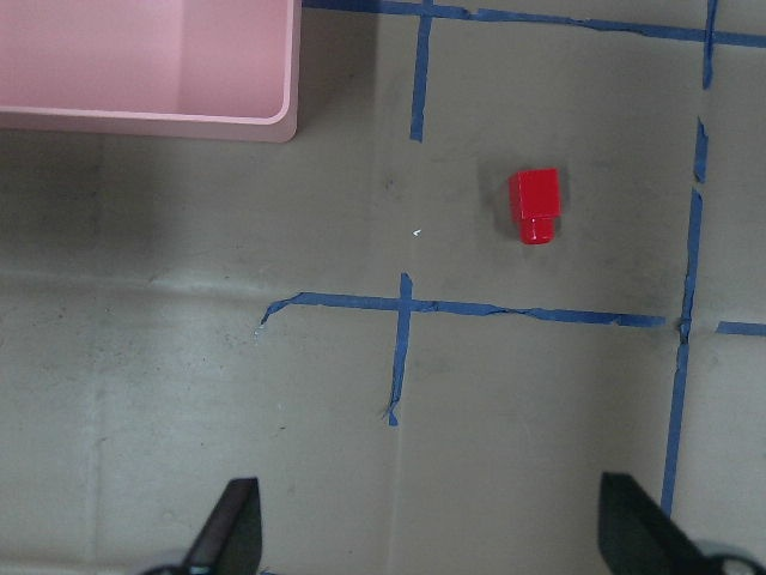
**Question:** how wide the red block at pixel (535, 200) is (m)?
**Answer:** A gripper closing on the red block at pixel (535, 200) needs an opening of about 0.036 m.

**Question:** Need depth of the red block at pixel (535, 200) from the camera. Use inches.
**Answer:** From the lens, the red block at pixel (535, 200) is about 16.8 in away.

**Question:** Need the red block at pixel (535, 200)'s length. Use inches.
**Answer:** The estimate for the length of the red block at pixel (535, 200) is 2.2 in.

